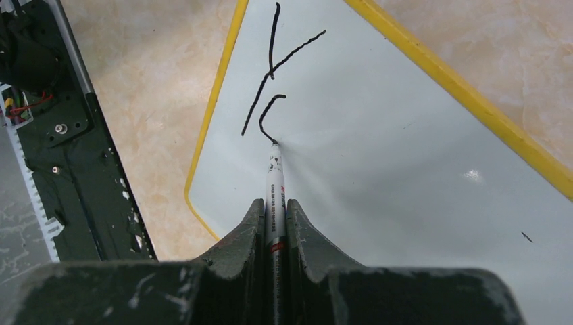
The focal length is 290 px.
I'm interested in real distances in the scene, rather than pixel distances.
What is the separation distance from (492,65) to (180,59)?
37.1 centimetres

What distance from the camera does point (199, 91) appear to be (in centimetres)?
36.6

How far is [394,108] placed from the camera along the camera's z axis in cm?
12.8

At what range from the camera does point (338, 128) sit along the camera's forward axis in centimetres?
15.2

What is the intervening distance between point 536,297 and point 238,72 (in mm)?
195

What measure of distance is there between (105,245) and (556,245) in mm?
426

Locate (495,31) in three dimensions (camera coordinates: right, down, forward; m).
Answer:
(0.237, -0.151, 0.327)

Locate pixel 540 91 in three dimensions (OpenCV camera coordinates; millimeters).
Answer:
(279, -81, 318)

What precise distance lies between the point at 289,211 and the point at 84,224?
36.3cm

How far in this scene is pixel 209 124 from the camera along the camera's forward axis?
22.5cm

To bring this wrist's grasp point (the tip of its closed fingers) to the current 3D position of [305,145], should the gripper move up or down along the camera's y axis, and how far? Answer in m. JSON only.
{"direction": "up", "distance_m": 0.031}

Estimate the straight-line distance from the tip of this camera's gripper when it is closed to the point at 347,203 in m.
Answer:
0.05

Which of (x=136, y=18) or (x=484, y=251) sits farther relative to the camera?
(x=136, y=18)

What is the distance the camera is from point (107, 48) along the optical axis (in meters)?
0.39

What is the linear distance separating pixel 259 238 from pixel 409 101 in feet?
0.28

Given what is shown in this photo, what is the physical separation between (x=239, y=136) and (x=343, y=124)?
0.09m

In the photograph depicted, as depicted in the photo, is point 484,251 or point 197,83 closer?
point 484,251

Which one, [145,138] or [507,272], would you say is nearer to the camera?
[507,272]

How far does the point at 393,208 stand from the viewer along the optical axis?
157 mm

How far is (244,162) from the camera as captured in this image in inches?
8.65

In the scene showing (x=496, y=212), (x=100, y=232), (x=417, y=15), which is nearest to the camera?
(x=496, y=212)

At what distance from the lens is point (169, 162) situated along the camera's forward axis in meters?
0.36

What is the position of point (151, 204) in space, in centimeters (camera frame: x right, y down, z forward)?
(-16.9, 4.9, 36.4)

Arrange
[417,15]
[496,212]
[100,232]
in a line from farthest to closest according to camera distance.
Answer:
[100,232] > [417,15] > [496,212]

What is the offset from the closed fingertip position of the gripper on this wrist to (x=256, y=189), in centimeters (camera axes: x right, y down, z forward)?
(-2.0, -0.1, 7.9)

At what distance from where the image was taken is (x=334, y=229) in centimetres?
19.6

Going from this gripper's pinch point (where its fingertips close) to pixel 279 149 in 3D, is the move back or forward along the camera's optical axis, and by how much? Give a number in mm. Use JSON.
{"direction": "forward", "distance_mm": 29}
